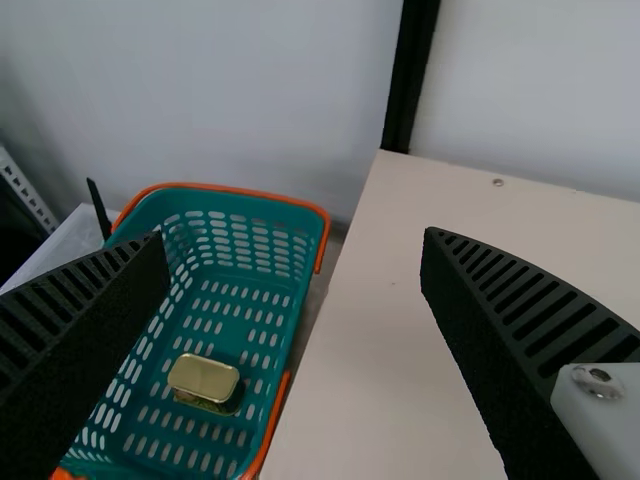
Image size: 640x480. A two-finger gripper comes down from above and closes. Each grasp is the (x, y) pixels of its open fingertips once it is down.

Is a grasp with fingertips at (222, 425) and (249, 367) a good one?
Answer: Yes

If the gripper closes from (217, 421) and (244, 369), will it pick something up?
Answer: Yes

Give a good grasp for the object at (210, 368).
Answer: [[197, 414], [223, 361]]

